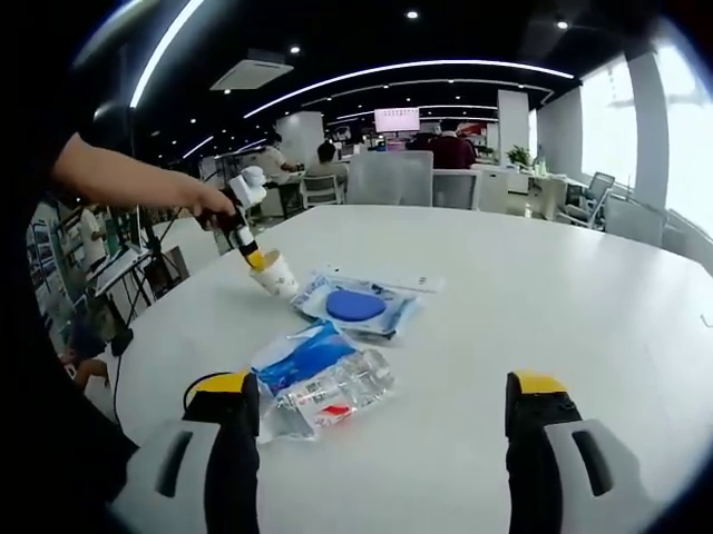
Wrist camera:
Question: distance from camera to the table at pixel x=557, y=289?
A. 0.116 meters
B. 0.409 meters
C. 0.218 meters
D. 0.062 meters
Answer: B

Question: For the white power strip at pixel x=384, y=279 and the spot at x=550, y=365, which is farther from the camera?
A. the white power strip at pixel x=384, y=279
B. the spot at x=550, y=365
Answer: A

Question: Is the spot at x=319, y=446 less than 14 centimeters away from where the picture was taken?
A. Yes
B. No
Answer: B

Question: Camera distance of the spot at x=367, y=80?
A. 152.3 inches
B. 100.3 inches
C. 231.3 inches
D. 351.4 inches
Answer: A

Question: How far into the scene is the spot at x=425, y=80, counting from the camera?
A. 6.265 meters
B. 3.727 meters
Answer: B

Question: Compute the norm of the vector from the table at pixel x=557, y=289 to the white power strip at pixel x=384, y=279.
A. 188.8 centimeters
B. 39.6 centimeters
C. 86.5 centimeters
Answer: B

